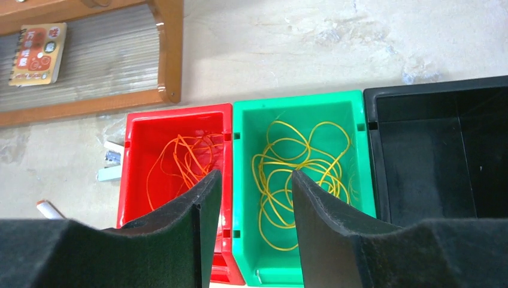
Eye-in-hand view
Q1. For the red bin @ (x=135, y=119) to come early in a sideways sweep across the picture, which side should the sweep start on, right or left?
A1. Left

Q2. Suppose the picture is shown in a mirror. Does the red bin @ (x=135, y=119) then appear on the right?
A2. Yes

